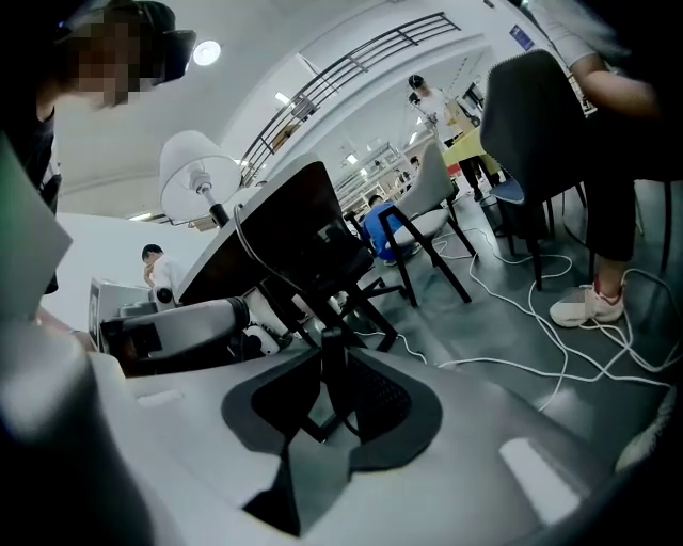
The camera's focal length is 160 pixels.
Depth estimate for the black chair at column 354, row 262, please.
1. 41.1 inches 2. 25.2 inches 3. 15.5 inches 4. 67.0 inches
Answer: 1
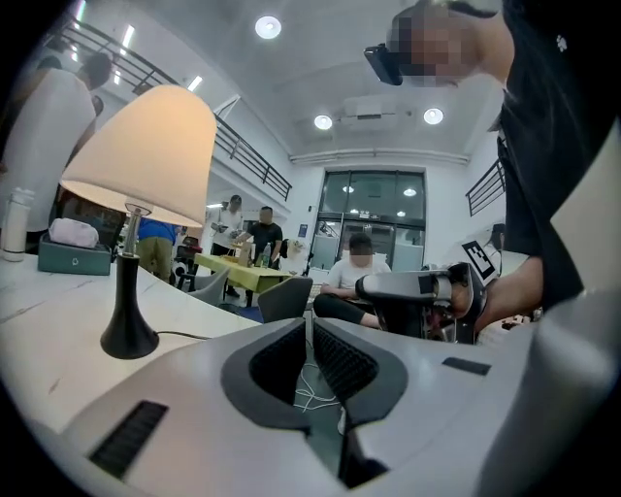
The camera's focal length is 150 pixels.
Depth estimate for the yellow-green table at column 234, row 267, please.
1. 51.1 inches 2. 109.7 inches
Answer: 1
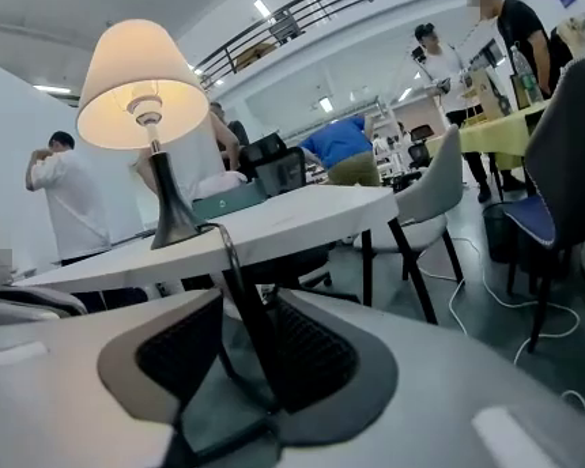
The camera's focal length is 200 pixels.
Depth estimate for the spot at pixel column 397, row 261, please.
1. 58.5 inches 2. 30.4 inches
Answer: 1
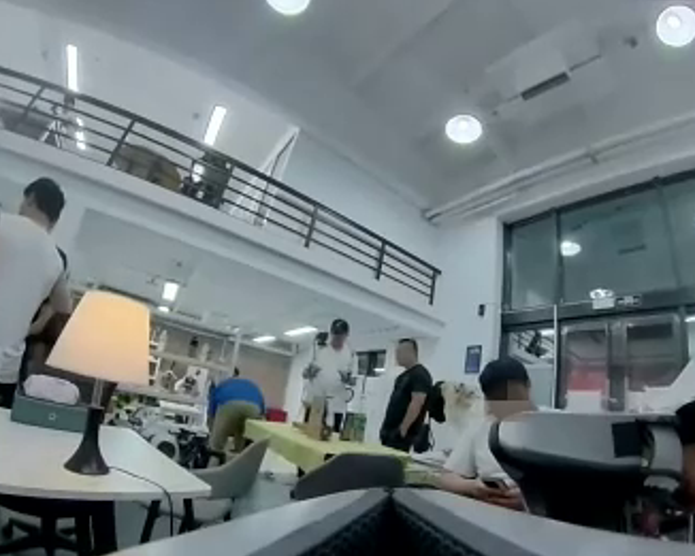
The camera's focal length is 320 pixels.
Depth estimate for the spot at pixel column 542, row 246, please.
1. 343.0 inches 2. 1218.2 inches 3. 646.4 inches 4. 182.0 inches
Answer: 4
